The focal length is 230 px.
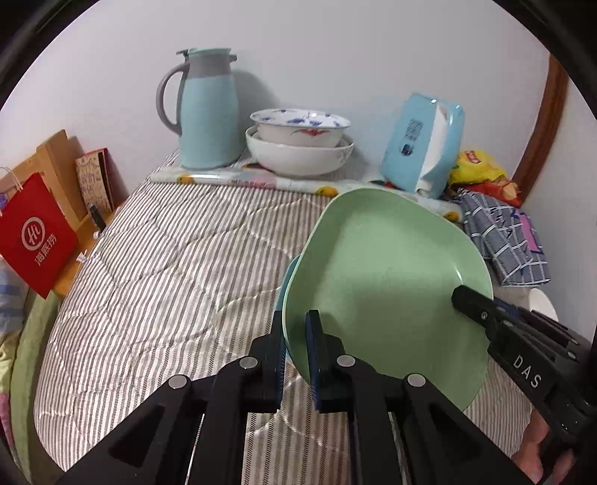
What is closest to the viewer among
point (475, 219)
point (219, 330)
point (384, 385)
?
point (384, 385)

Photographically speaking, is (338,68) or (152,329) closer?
(152,329)

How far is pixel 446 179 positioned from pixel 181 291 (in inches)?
19.74

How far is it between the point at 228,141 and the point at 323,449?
478mm

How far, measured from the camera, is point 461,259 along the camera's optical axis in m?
0.147

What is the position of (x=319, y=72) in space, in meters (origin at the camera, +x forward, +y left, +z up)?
(0.353, -0.052, 0.384)

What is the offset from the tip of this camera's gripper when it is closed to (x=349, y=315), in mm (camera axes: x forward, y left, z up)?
(4, -34, 0)

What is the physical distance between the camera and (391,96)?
37.2 cm

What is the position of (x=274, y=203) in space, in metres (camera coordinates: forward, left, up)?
(0.348, 0.032, 0.087)

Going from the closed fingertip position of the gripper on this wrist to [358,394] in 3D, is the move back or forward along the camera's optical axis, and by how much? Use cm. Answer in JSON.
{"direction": "back", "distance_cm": 7.0}

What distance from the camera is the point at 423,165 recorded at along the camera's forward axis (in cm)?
33.9

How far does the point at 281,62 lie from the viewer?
1.110ft

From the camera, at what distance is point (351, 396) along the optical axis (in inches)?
2.46

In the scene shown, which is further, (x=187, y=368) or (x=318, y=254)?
(x=187, y=368)

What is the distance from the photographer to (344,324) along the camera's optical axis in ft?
0.432

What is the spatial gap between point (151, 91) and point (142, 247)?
422 millimetres

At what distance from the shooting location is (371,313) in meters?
0.138

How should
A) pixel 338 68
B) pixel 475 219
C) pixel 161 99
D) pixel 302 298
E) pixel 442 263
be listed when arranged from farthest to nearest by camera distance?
pixel 338 68, pixel 475 219, pixel 161 99, pixel 442 263, pixel 302 298

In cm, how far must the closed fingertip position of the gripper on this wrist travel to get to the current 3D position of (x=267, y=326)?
10.3

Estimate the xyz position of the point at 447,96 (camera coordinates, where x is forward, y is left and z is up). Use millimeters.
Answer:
(335, -351, 375)

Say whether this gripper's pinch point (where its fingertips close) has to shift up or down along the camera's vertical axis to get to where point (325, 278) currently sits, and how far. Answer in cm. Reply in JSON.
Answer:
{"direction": "up", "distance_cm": 2.3}

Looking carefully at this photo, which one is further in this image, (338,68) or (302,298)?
(338,68)

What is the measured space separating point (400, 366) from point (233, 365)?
106mm

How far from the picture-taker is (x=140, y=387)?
16.3cm

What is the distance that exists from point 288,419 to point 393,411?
141mm

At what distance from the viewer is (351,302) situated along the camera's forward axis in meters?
0.139

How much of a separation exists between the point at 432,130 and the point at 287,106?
302 millimetres
